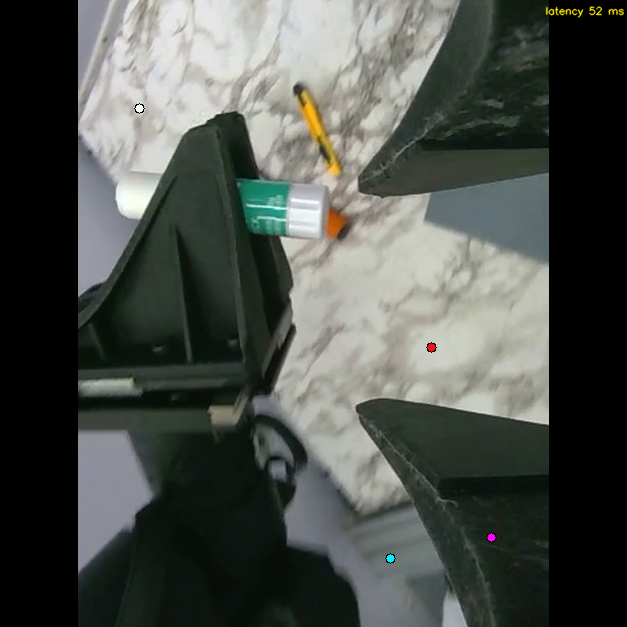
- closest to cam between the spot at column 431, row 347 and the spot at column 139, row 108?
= spot at column 431, row 347
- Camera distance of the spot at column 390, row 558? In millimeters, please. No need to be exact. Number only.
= 765
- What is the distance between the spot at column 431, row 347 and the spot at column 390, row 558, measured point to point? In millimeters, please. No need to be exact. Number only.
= 352
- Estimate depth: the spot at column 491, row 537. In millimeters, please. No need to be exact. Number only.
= 74
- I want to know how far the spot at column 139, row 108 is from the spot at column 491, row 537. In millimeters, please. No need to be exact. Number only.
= 735
